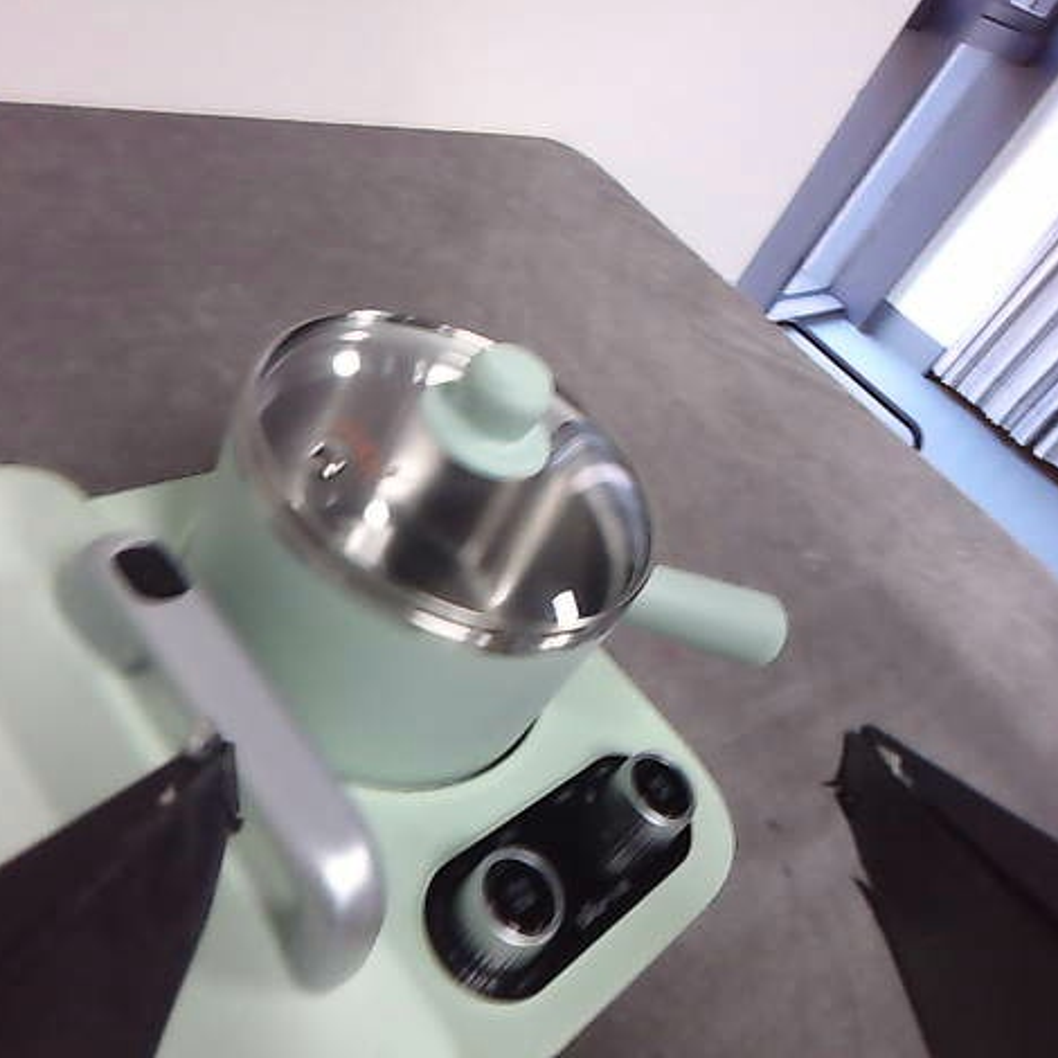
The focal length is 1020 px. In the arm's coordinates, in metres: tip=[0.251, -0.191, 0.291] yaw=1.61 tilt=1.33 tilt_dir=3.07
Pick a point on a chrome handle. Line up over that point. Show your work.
Chrome handle: pixel (127, 590)
Going straight down, the gripper lands: below the image
Offset right in the image ≈ -0.073 m
Offset up in the image ≈ 0.137 m
Image right, in the arm's axes = (cos(yaw), sin(yaw)) = (cos(1.61), sin(1.61)) = (-0.039, 0.999)
Image up, in the arm's axes = (-sin(yaw), cos(yaw)) = (-0.999, -0.039)
Move = offset right · image right + offset up · image up = -0.073 · (-0.039, 0.999) + 0.137 · (-0.999, -0.039) = (-0.134, -0.078) m
New position = tip + move = (0.251, -0.191) + (-0.134, -0.078) = (0.117, -0.269) m
Distance to move = √((-0.134)² + (-0.078)²) = 0.155 m
Lined up before moving (within 0.02 m)? 0.155 ≥ 0.02, so no
